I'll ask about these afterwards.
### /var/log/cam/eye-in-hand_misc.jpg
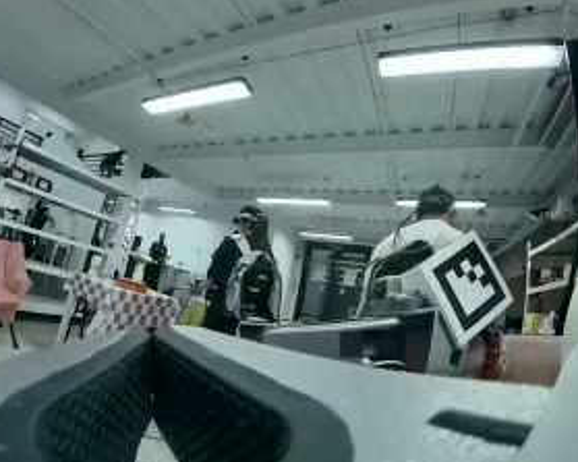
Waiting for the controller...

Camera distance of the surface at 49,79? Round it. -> approx. 9 ft
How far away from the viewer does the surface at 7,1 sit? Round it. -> approx. 5 ft
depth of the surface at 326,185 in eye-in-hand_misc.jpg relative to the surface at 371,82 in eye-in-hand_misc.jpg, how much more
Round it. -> approx. 9 ft
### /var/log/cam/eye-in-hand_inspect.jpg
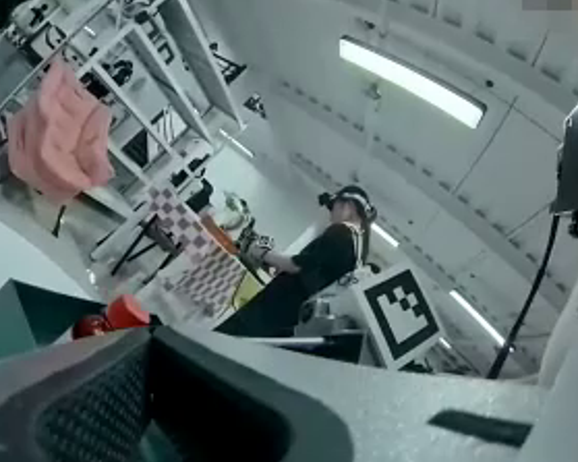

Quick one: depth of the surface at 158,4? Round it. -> approx. 6 ft
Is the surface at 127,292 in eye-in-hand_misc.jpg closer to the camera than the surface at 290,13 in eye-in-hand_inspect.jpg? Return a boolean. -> true
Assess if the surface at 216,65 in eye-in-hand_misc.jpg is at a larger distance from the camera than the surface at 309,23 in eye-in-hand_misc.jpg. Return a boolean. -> true
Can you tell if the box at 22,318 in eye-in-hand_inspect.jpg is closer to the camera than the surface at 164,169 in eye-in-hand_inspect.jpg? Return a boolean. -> true
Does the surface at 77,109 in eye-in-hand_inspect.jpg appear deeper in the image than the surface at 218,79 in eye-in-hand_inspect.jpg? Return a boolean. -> false
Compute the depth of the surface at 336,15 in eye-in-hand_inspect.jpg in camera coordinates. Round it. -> approx. 9 ft
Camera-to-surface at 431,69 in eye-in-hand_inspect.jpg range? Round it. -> approx. 8 ft
